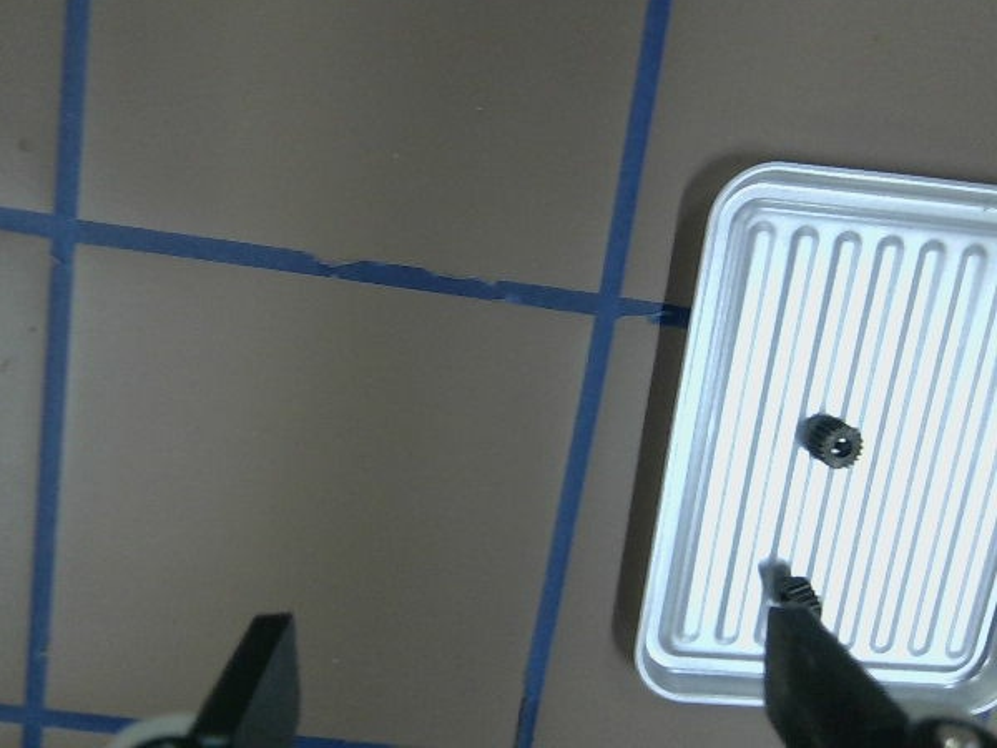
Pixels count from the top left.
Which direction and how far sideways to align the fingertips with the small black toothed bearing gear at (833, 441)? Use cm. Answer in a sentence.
Centering the tool tip on the small black toothed bearing gear at (833, 441) calls for a sideways translation of 15.4 centimetres right.
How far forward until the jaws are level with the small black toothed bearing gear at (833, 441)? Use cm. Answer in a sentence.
Ignoring sideways offset, the small black toothed bearing gear at (833, 441) is ahead of the fingertips along the approach axis by 19.5 centimetres.
